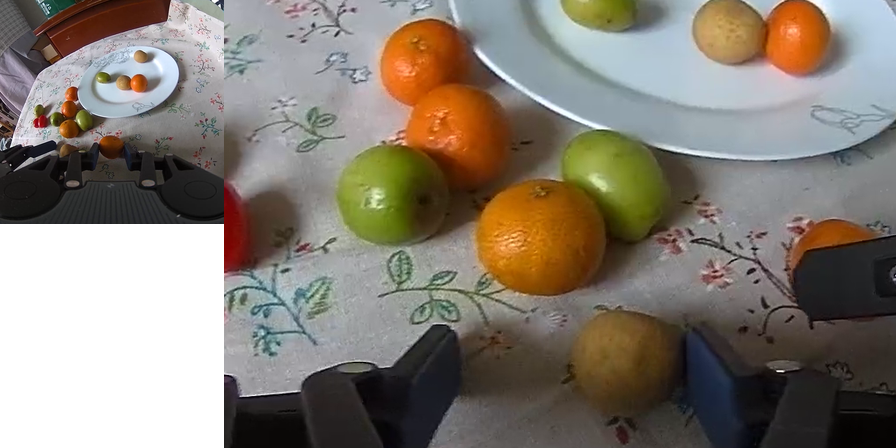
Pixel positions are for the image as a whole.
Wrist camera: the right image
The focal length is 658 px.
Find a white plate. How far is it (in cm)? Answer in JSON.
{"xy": [661, 118], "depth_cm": 21.9}
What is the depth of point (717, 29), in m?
0.244
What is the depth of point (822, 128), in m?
0.221
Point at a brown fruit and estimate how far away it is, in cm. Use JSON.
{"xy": [626, 360], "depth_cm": 14.7}
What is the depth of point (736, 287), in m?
0.188
